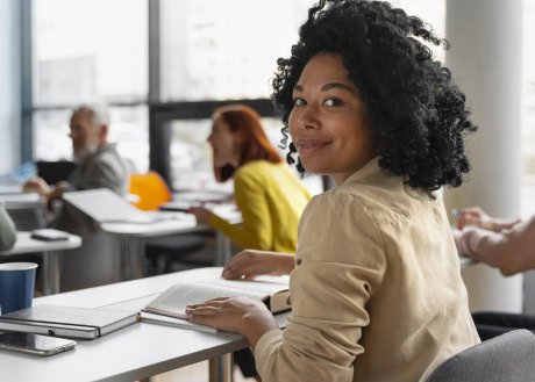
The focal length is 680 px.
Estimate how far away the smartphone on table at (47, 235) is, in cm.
313.9
